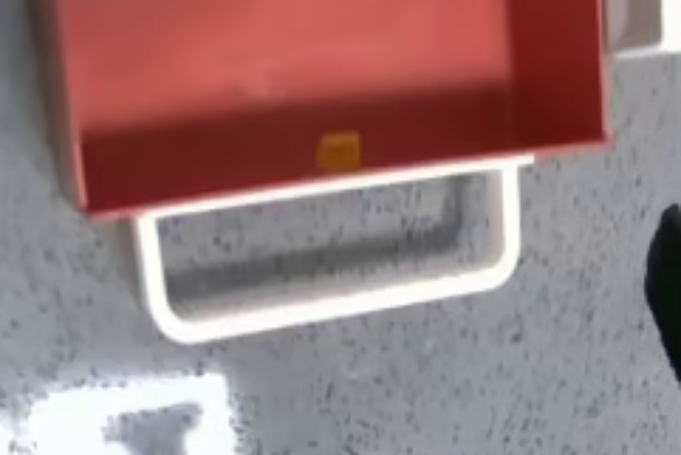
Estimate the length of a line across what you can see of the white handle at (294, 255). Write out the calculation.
Physical span ≈ 14.9 cm
Edges: (141, 283), (517, 217)
Span in the image = √((517 − 141)² + (283 − 217)²) = 382 px
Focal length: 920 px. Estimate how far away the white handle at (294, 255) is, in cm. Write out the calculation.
Distance = focal length × physical span ÷ span in the image = 920 × 14.9 ÷ 382 = 35.9 cm
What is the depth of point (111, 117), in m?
0.342
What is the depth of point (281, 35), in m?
0.356
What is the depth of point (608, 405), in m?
0.428
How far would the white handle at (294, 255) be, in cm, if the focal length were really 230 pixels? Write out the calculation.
Distance = focal length × physical span ÷ span in the image = 230 × 14.9 ÷ 382 = 9.0 cm
